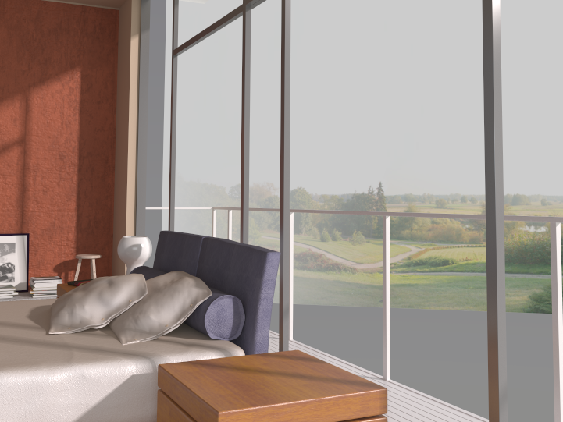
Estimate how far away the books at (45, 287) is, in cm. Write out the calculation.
Edge pixels: (32, 287), (57, 288)
Actual size ≈ 22.4 cm
Size in pixels = sqrt((57 - 32)^2 + (288 - 287)^2) = 25 px
Focal length ≈ 690 px
Depth = focal length * actual size / size in pixels = 690 * 22.4 / 25 = 618.2 cm
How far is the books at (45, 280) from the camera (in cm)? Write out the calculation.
Edge pixels: (29, 281), (61, 278)
Actual size ≈ 29.4 cm
Size in pixels = sqrt((61 - 29)^2 + (281 - 278)^2) = 32 px
Depth = focal length * actual size / size in pixels = 690 * 29.4 / 32 = 633.9 cm
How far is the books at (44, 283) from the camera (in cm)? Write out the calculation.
Edge pixels: (29, 283), (62, 282)
Actual size ≈ 30.7 cm
Size in pixels = sqrt((62 - 29)^2 + (283 - 282)^2) = 33 px
Depth = focal length * actual size / size in pixels = 690 * 30.7 / 33 = 641.9 cm
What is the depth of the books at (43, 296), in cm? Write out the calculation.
Edge pixels: (32, 296), (57, 295)
Actual size ≈ 22.9 cm
Size in pixels = sqrt((57 - 32)^2 + (296 - 295)^2) = 25 px
Depth = focal length * actual size / size in pixels = 690 * 22.9 / 25 = 632.0 cm
